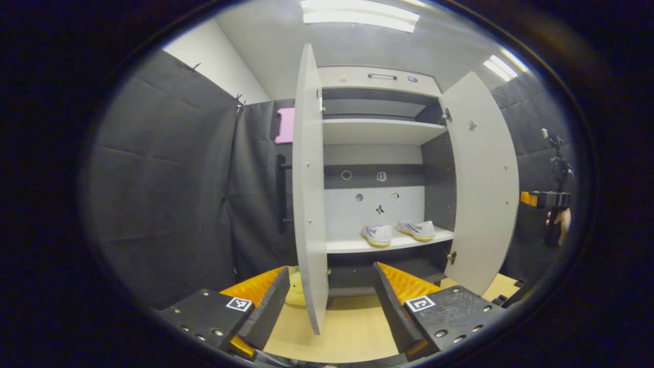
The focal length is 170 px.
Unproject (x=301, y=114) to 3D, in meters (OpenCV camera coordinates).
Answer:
(-0.036, -0.120, 0.216)

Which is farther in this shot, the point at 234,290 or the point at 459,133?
the point at 459,133

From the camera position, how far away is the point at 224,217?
0.907 metres

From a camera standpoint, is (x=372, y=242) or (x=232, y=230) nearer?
(x=372, y=242)

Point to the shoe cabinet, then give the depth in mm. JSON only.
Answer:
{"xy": [378, 82], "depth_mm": 488}

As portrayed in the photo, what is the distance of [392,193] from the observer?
0.780 metres

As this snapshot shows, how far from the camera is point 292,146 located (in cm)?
105.8

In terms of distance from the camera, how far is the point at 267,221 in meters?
0.993

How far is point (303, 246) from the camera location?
207mm

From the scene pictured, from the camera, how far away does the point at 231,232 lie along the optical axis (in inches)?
37.55

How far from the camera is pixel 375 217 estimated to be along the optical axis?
78.1 centimetres

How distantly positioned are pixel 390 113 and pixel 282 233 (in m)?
1.045

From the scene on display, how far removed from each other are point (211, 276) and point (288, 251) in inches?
22.53

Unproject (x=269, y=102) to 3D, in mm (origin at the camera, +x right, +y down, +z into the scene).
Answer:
(-461, -758, 1092)

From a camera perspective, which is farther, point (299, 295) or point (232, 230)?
point (232, 230)

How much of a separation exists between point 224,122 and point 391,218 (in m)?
1.304

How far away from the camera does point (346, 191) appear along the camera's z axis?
788 mm

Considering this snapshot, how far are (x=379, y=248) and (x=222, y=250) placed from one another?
3.084 feet
